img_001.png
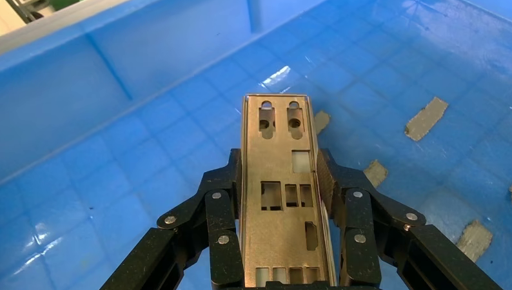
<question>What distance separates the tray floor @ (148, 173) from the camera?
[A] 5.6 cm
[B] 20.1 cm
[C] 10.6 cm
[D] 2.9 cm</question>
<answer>[B] 20.1 cm</answer>
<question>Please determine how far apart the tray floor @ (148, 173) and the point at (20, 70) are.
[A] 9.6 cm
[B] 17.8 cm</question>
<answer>[A] 9.6 cm</answer>
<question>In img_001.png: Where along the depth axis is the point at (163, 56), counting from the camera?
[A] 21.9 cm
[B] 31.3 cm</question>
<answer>[A] 21.9 cm</answer>
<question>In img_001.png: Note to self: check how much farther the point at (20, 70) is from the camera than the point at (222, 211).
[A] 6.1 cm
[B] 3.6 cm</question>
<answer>[A] 6.1 cm</answer>
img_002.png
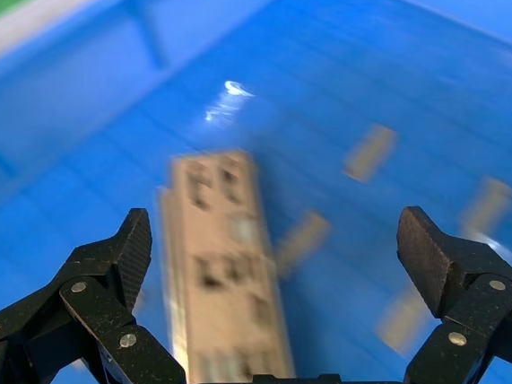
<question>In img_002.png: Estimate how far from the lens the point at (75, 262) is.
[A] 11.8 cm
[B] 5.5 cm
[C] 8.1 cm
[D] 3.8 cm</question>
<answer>[A] 11.8 cm</answer>
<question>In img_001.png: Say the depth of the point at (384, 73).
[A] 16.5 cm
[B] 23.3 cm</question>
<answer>[B] 23.3 cm</answer>
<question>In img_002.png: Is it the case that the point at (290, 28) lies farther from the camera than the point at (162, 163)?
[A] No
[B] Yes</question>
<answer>[B] Yes</answer>
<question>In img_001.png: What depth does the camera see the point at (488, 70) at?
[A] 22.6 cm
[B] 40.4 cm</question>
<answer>[A] 22.6 cm</answer>
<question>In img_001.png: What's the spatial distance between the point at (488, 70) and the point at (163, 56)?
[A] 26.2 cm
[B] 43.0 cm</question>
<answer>[A] 26.2 cm</answer>
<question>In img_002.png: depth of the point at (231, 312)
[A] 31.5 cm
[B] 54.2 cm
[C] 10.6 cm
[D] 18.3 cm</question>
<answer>[D] 18.3 cm</answer>
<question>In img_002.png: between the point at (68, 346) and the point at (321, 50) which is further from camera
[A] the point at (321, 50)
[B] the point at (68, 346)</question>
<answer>[A] the point at (321, 50)</answer>
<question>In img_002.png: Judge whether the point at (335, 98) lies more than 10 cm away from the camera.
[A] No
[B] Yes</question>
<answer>[B] Yes</answer>
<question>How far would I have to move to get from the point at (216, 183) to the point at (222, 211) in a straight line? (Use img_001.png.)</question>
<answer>2.3 cm</answer>
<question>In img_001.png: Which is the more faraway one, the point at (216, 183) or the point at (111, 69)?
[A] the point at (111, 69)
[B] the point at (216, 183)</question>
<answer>[A] the point at (111, 69)</answer>
